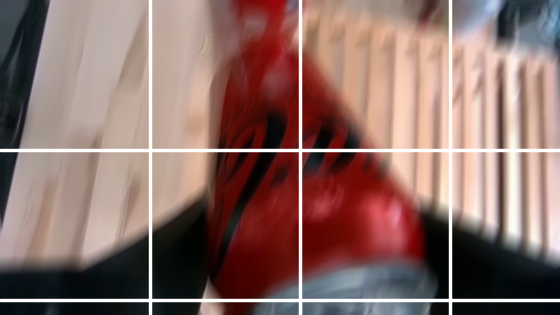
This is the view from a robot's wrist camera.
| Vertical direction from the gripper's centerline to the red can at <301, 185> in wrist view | up |
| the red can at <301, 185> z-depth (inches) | 2.7 |
